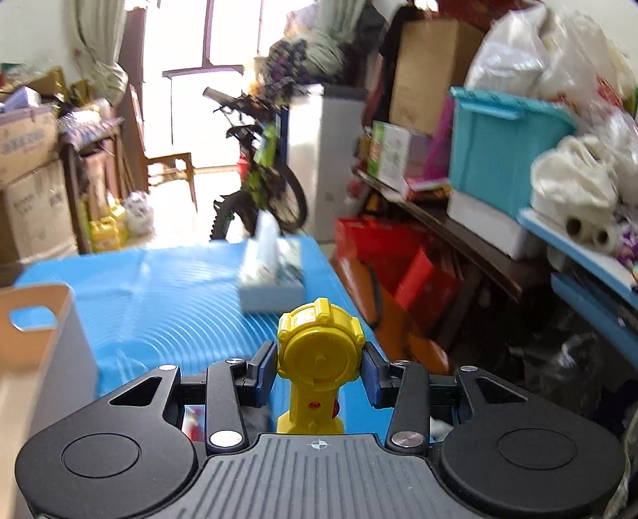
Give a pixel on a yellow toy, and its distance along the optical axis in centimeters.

x=320, y=362, 12.5cm

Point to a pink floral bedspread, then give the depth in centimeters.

Not visible

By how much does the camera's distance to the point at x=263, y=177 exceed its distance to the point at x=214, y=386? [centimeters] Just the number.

97.8

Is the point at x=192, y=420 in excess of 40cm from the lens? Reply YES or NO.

NO

